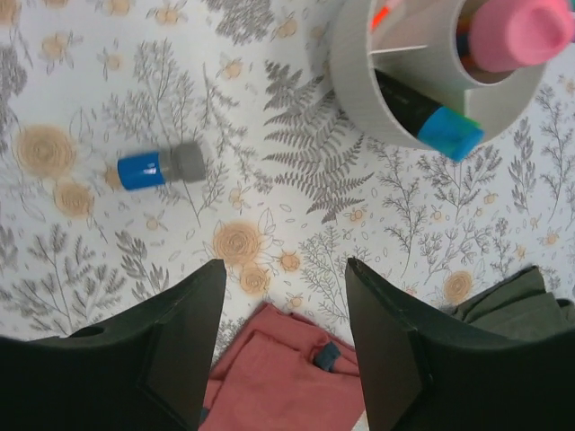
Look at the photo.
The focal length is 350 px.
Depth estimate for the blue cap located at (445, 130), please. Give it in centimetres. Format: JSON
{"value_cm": 23.1}

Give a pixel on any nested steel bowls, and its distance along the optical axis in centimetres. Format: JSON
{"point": null, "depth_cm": null}

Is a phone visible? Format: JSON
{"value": false}

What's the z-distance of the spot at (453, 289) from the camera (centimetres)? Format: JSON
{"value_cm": 41.0}

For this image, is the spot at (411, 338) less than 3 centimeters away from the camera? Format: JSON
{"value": false}

